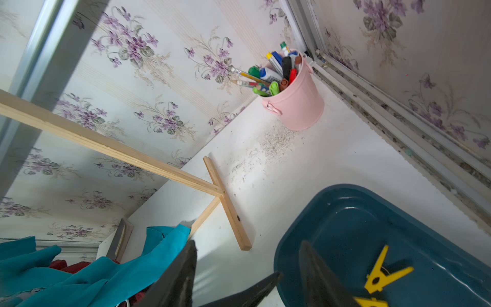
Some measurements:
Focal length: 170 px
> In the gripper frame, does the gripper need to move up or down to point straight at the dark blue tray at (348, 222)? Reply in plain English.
It's down in the gripper's frame.
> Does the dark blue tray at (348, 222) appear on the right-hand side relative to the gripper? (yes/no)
Yes.
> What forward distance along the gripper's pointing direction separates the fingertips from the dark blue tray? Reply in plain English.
0.121 m from the fingertips.
